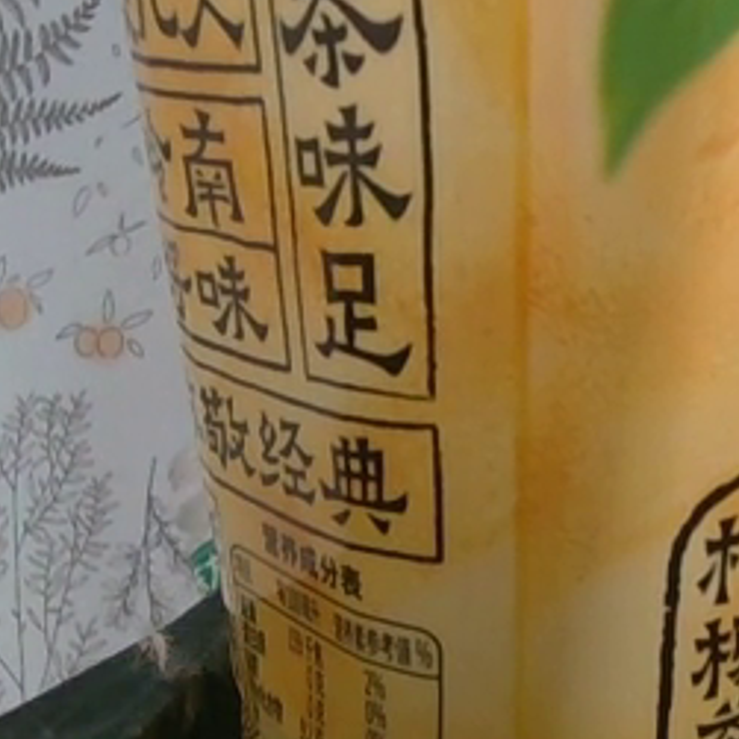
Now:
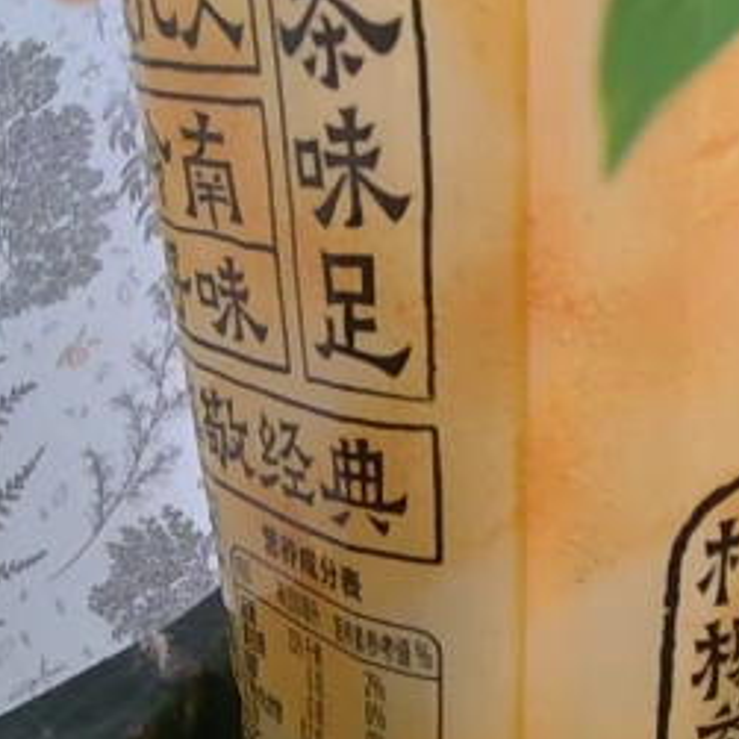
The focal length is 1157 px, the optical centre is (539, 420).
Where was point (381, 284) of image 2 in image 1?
moved
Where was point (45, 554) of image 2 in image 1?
[120, 97]
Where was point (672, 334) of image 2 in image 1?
moved
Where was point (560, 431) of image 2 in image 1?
moved
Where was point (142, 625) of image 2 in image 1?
hidden
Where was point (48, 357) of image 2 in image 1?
out of view
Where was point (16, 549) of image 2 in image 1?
[88, 88]
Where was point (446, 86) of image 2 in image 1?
moved
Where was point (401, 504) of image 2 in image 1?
moved
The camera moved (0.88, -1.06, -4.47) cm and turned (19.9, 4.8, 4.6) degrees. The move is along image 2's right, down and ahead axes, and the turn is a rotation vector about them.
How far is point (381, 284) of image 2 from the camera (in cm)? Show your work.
In image 1: it moved, so can't triangulate
Estimated depth ≈ 6.1 cm
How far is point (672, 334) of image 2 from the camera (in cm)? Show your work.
In image 1: it moved, so can't triangulate
Estimated depth ≈ 6.0 cm
